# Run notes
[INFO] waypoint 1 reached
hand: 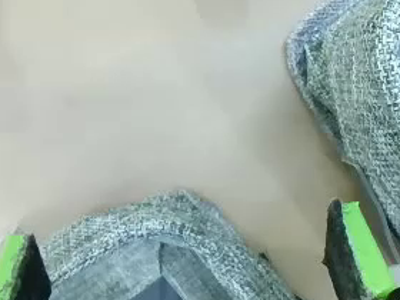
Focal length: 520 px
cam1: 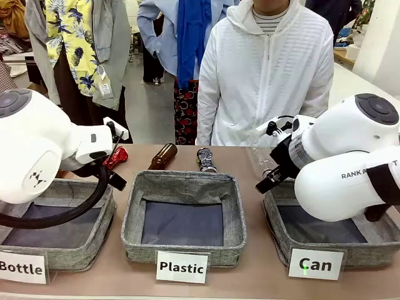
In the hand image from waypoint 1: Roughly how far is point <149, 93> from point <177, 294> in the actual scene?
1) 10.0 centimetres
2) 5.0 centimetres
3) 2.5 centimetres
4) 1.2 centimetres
1
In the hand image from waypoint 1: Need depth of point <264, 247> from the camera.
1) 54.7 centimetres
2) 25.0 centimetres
2
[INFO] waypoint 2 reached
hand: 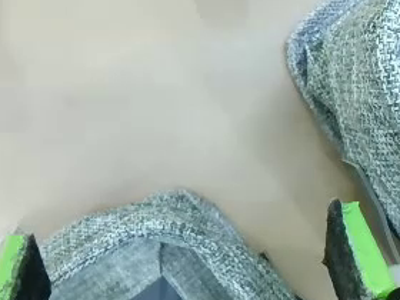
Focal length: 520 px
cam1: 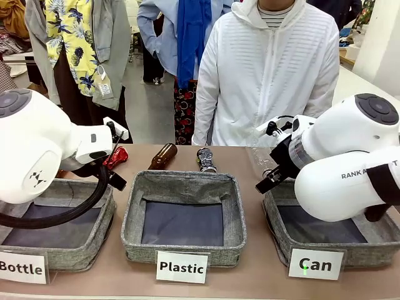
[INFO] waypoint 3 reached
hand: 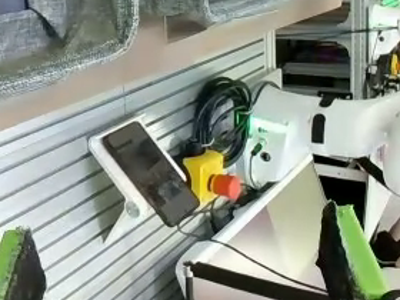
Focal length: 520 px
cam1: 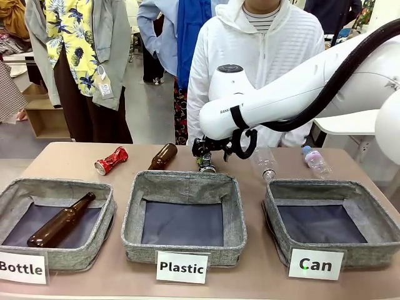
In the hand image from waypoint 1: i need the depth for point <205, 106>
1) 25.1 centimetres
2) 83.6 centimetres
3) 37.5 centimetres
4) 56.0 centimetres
1
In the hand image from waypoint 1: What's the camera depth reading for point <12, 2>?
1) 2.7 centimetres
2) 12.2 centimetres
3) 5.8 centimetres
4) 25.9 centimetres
4
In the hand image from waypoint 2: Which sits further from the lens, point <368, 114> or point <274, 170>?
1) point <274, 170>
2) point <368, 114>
1
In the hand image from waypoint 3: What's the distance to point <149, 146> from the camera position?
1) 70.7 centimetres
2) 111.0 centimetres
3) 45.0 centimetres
1
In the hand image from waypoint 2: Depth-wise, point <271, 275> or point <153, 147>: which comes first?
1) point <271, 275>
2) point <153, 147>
1
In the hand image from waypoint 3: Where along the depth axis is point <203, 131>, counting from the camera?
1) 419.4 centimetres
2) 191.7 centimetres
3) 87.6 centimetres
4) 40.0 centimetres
3
